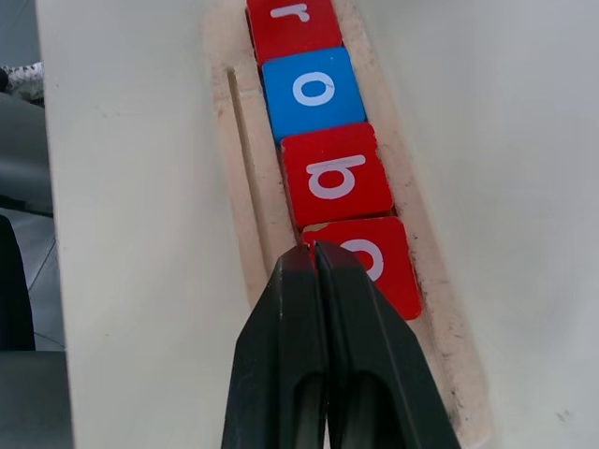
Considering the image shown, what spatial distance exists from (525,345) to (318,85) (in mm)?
106

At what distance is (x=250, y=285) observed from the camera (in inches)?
4.61

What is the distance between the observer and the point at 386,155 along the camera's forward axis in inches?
4.87

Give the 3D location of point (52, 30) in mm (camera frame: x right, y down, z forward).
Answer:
(-113, -92, 172)

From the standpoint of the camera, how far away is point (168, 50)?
15.4 centimetres

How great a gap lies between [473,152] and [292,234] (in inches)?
2.71

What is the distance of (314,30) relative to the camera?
13.8 centimetres

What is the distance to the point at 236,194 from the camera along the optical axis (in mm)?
126

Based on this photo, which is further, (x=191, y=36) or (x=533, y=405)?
(x=191, y=36)

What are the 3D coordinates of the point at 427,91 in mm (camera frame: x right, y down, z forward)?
(49, -49, 134)

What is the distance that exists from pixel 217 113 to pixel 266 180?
0.112 ft

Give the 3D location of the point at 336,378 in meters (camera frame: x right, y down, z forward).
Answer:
(0.007, 0.025, 0.061)

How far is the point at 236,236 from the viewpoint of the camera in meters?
0.128

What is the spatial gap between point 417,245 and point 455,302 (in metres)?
0.020

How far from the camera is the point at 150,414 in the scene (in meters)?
0.119

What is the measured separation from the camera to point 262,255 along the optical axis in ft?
0.390

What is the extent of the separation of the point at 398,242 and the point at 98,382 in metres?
0.108

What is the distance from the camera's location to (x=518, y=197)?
0.122 m

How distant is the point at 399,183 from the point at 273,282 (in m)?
0.066
